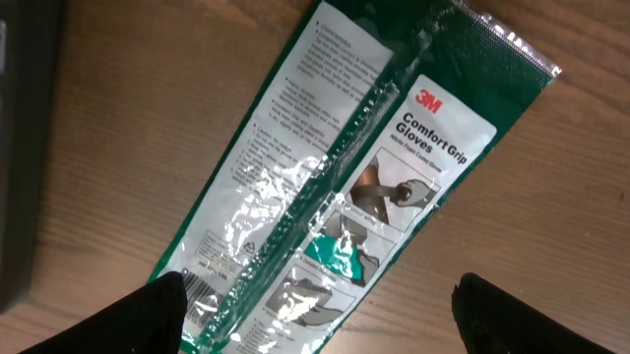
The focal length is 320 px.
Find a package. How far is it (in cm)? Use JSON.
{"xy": [406, 80], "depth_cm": 19.0}
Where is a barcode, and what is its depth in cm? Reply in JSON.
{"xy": [204, 296], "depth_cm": 24.0}
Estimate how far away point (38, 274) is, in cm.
24.4
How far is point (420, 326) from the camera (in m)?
0.242
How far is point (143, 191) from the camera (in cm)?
22.0
